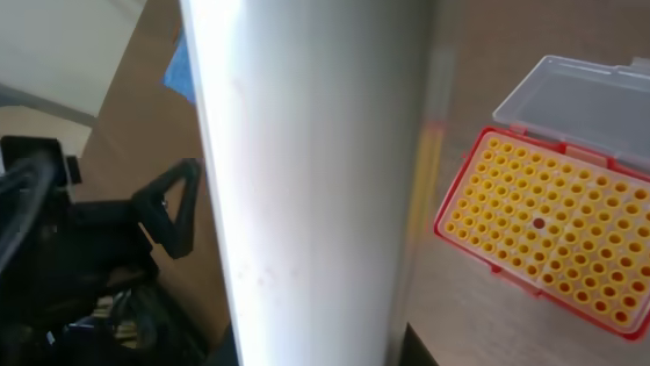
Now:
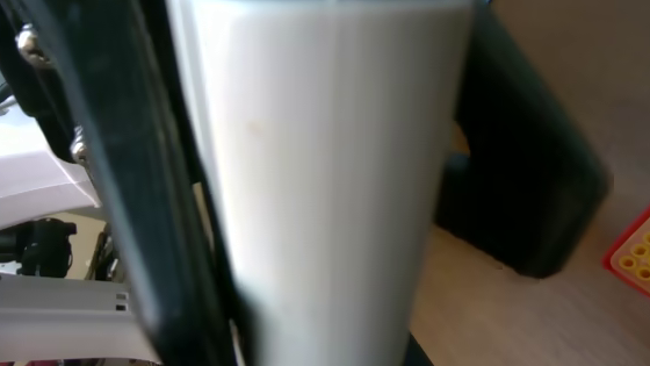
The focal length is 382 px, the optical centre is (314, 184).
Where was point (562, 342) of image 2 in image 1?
[424, 310]
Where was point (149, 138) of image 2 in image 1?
moved
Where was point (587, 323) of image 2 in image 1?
[439, 288]
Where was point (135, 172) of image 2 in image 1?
moved
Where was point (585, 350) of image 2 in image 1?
[441, 312]
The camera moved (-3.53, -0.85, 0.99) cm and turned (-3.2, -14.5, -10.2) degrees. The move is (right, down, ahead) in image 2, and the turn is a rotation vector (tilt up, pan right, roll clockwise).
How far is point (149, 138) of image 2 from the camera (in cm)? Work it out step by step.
Match in image 1: it moved, so can't triangulate
Depth ≈ 5.7 cm
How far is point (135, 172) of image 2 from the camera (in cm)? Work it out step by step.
Match in image 1: it moved, so can't triangulate
Depth ≈ 5.7 cm
